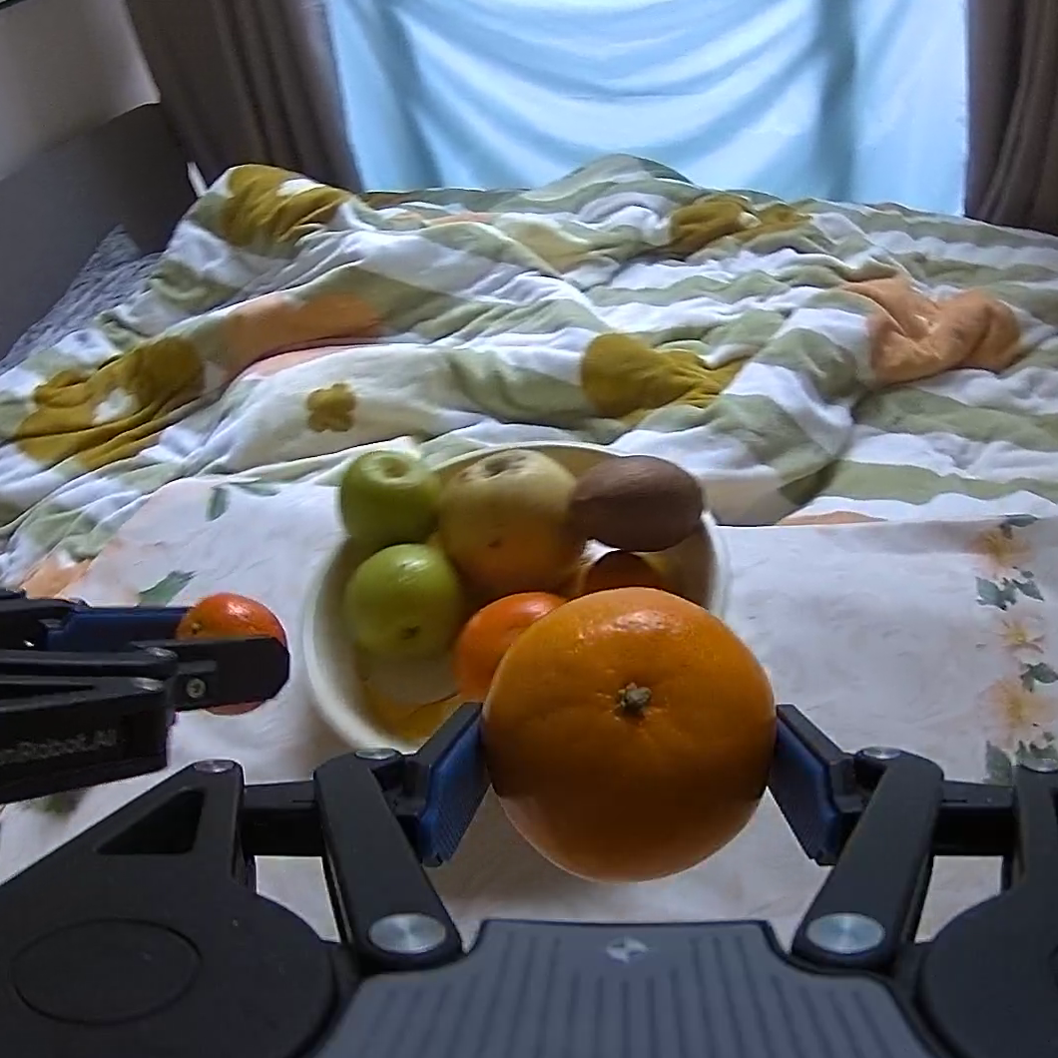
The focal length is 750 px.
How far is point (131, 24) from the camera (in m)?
1.07
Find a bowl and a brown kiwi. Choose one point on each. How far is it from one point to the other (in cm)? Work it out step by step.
Bowl: pixel (699, 570), depth ~ 31.5 cm
Brown kiwi: pixel (632, 502), depth ~ 30.3 cm
Gap across the image ~ 4.0 cm
Depth gap = 31.5 - 30.3 = 1.2 cm
Straight-line distance = sqrt(gap across the image**2 + depth gap**2) = sqrt(4.0**2 + 1.2**2) = 4.2 cm
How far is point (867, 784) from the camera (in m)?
0.10
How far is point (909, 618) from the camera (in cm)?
31.8
